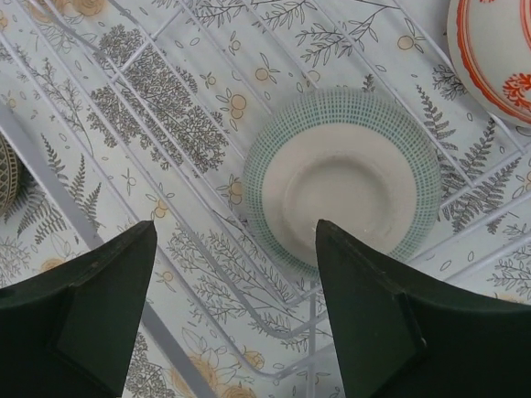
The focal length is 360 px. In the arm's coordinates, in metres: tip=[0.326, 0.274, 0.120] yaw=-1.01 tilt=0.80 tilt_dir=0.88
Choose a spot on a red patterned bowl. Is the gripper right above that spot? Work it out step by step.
Red patterned bowl: at (489, 20)
Spot straight below the gripper: (257, 212)
Gap right in the image ≈ 0.099 m
Gap up in the image ≈ 0.089 m
Image right, in the arm's axes = (cos(yaw), sin(yaw)) = (cos(-1.01), sin(-1.01)) = (0.532, -0.847)
Image up, in the arm's axes = (-sin(yaw), cos(yaw)) = (0.847, 0.532)
Move = gap right * image right + gap up * image up = 0.099 * (0.532, -0.847) + 0.089 * (0.847, 0.532) = (0.128, -0.037) m
Goal = tip + move = (0.326, 0.274) + (0.128, -0.037) = (0.454, 0.237) m
Length of the move = sqrt(0.128^2 + (-0.037)^2) = 0.133 m
Lined up (within 0.02 m)? 0.133 >= 0.02, so no
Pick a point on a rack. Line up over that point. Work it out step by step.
Rack: at (198, 183)
Spot straight below the gripper: (257, 212)
Gap right in the image ≈ -0.063 m
Gap up in the image ≈ 0.004 m
Image right, in the arm's axes = (cos(yaw), sin(yaw)) = (cos(-1.01), sin(-1.01)) = (0.532, -0.847)
Image up, in the arm's axes = (-sin(yaw), cos(yaw)) = (0.847, 0.532)
Move = gap right * image right + gap up * image up = -0.063 * (0.532, -0.847) + 0.004 * (0.847, 0.532) = (-0.030, 0.055) m
Goal = tip + move = (0.326, 0.274) + (-0.030, 0.055) = (0.296, 0.329) m
Length of the move = sqrt((-0.030)^2 + 0.055^2) = 0.063 m
Lined up before moving (within 0.02 m)? 0.063 >= 0.02, so no
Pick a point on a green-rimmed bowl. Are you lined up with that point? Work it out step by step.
Green-rimmed bowl: at (339, 105)
Spot straight below the gripper: (257, 212)
Gap right in the image ≈ 0.038 m
Gap up in the image ≈ 0.053 m
Image right, in the arm's axes = (cos(yaw), sin(yaw)) = (cos(-1.01), sin(-1.01)) = (0.532, -0.847)
Image up, in the arm's axes = (-sin(yaw), cos(yaw)) = (0.847, 0.532)
Move = gap right * image right + gap up * image up = 0.038 * (0.532, -0.847) + 0.053 * (0.847, 0.532) = (0.065, -0.004) m
Goal = tip + move = (0.326, 0.274) + (0.065, -0.004) = (0.391, 0.270) m
Length of the move = sqrt(0.065^2 + (-0.004)^2) = 0.065 m
Lined up (within 0.02 m)? 0.065 >= 0.02, so no
